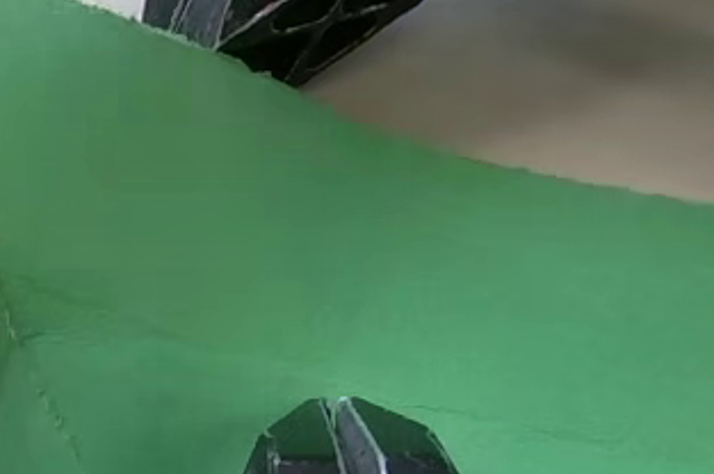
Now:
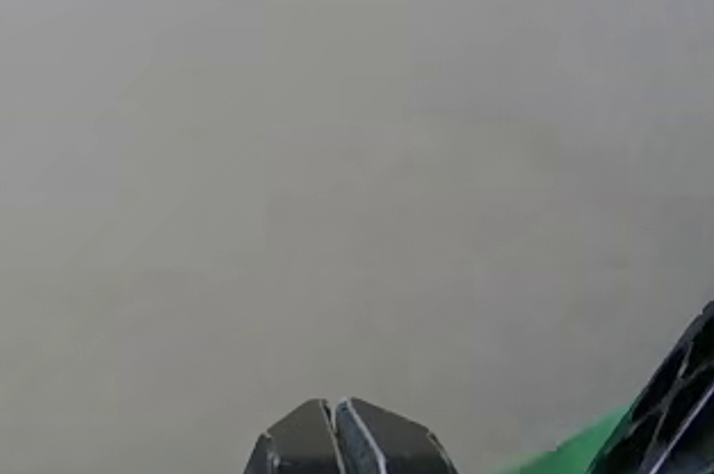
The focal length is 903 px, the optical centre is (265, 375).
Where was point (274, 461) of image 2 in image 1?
on the gripper
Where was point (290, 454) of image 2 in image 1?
on the gripper
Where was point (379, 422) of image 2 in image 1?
on the gripper
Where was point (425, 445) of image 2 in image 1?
on the gripper
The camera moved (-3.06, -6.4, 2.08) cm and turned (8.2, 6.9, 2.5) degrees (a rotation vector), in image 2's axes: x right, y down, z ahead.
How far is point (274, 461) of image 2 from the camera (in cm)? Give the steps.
Same point in image 1: it moves with the camera, so can't triangulate
Estimated depth ≈ 7.3 cm
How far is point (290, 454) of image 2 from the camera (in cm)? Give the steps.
Same point in image 1: it moves with the camera, so can't triangulate
Estimated depth ≈ 7.5 cm
